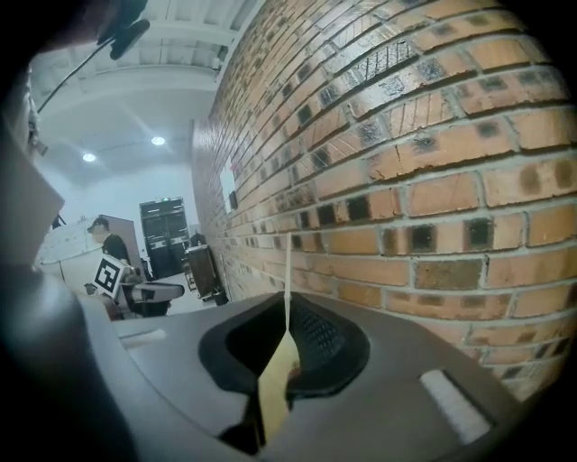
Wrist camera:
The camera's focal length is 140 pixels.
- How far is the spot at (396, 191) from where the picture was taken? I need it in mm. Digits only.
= 178
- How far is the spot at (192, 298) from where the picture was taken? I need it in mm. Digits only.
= 2478
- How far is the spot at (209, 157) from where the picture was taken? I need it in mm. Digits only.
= 1200
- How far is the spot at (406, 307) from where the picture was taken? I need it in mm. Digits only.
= 183
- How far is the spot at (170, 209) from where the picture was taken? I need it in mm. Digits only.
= 4391
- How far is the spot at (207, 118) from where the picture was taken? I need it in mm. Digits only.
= 1132
